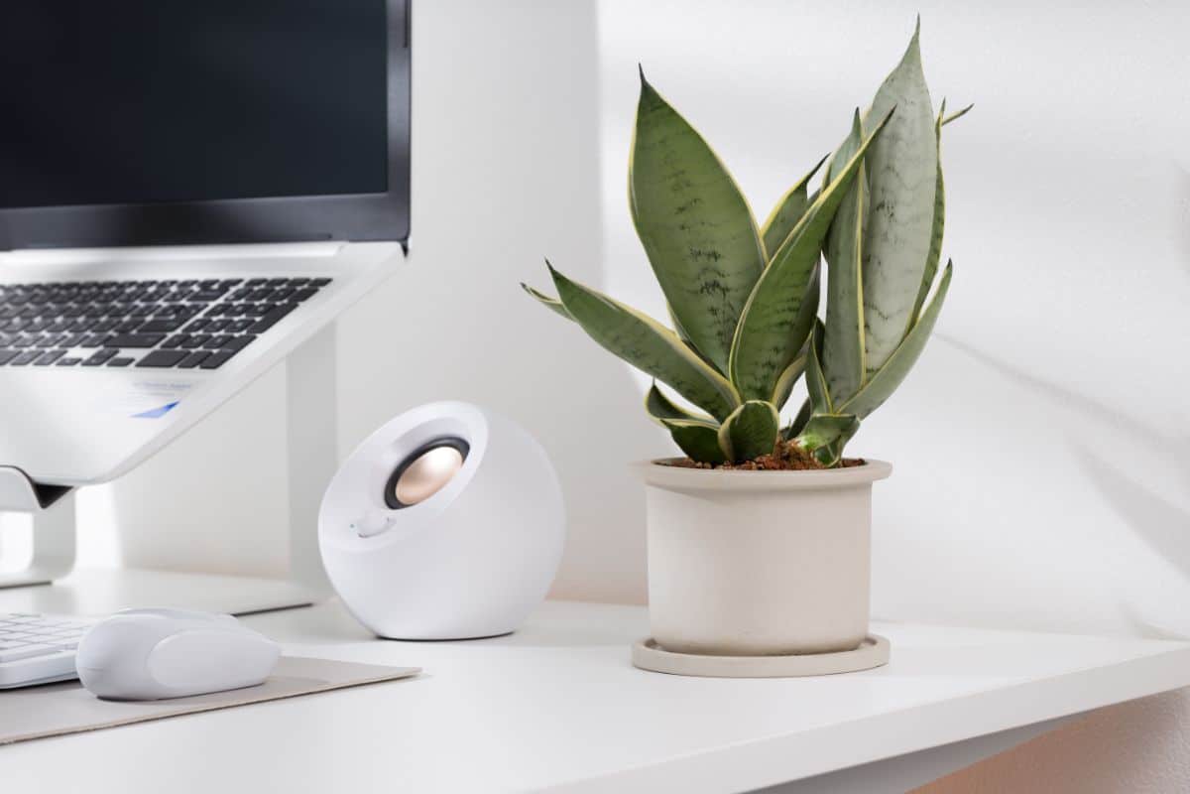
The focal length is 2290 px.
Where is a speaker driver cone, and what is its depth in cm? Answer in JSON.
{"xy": [424, 471], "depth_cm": 124.4}
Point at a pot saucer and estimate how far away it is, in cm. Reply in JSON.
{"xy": [761, 663], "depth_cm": 106.6}
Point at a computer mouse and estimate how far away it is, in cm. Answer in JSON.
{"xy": [173, 655], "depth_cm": 98.7}
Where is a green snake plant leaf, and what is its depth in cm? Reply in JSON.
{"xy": [898, 204], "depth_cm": 109.0}
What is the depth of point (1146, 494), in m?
1.238
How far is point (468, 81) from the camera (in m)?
1.575
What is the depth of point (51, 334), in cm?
144.2
